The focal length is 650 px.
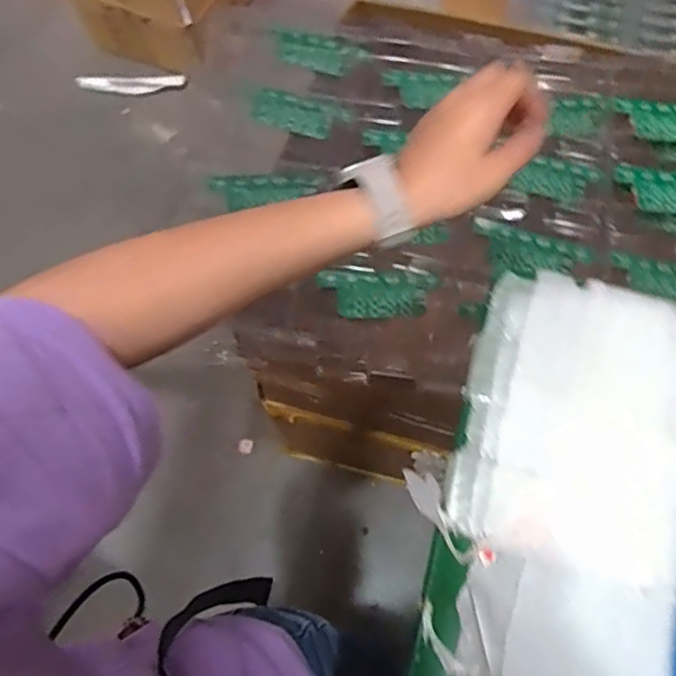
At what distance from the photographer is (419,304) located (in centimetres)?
70.5

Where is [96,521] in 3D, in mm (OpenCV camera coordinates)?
(-96, 75, 270)

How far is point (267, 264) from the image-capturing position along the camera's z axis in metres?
0.390

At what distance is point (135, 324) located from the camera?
1.242 ft

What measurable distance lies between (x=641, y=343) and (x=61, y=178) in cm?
148.9

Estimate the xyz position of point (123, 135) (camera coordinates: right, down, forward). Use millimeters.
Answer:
(-479, -459, 1583)

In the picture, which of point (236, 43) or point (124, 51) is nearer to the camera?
point (236, 43)

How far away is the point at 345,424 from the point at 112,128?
1032 millimetres

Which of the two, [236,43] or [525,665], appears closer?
[525,665]

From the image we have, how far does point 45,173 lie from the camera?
1567 millimetres

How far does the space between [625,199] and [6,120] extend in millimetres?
1404

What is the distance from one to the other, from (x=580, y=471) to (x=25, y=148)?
1.556 m

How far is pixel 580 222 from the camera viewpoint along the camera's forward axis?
0.716 metres

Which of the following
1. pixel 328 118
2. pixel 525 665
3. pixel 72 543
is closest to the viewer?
pixel 72 543

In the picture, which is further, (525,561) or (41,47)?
(41,47)

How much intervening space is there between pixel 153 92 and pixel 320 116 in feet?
2.943

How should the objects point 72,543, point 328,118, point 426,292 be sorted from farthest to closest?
point 328,118 → point 426,292 → point 72,543

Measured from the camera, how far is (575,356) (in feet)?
1.210

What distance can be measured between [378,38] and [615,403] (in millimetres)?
640

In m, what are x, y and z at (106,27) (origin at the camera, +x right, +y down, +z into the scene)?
(-0.486, -0.664, 1.509)

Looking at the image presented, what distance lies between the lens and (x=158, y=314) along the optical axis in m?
0.379

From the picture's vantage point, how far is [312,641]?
51.5cm

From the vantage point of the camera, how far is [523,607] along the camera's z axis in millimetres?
316
